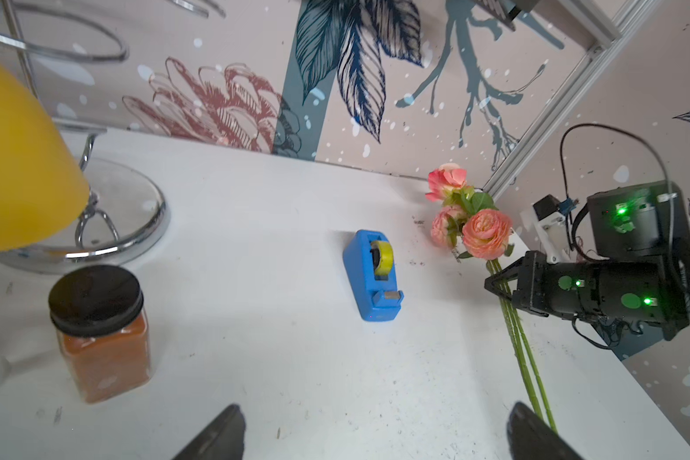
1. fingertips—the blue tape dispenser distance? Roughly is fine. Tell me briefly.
Something like 31 cm.
